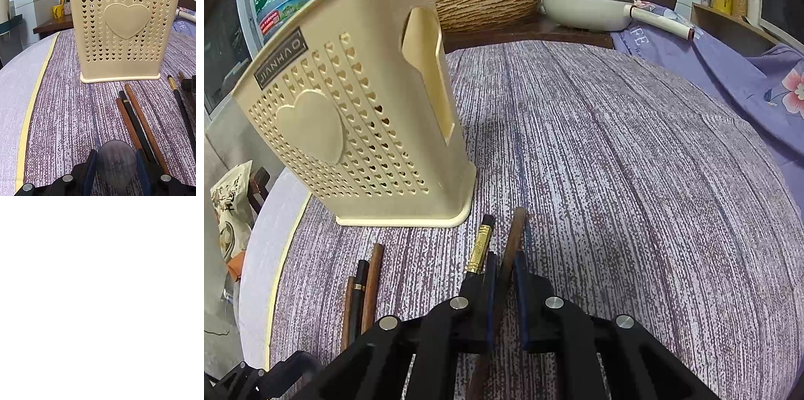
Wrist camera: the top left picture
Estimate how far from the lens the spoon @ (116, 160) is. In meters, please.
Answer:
Roughly 0.107 meters.
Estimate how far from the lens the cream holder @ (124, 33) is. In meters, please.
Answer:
Roughly 0.163 meters.
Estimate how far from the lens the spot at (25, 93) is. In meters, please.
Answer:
Roughly 0.215 meters.
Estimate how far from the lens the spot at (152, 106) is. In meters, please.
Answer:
Roughly 0.171 meters.
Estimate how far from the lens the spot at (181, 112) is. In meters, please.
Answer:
Roughly 0.158 meters.
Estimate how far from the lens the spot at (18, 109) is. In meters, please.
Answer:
Roughly 0.190 meters.
